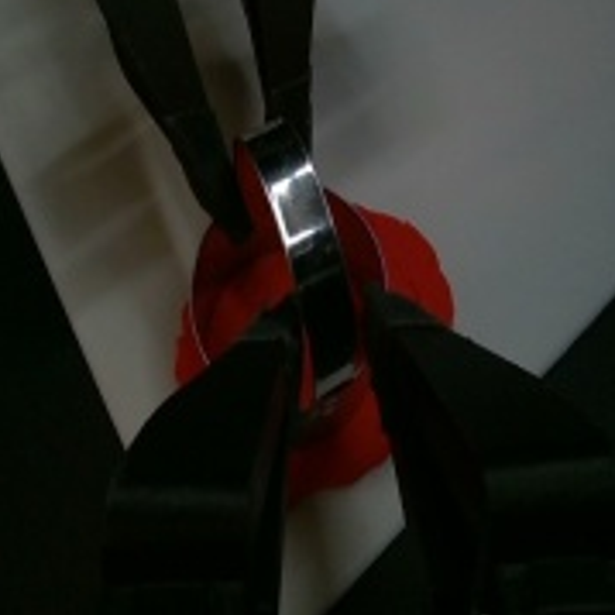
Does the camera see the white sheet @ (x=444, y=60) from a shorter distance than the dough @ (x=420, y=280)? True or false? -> false
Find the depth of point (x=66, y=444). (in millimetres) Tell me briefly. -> Looks like 189 mm.
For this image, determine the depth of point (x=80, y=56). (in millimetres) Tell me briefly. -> It's roughly 234 mm from the lens.
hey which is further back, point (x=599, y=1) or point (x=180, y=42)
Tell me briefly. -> Point (x=599, y=1), I'd say.
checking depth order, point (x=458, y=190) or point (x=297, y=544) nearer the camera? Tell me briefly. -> The closer one is point (x=297, y=544).
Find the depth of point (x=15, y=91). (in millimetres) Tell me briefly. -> 231 mm.
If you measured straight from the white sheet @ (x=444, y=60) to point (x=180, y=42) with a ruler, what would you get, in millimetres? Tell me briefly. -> Approximately 121 mm.
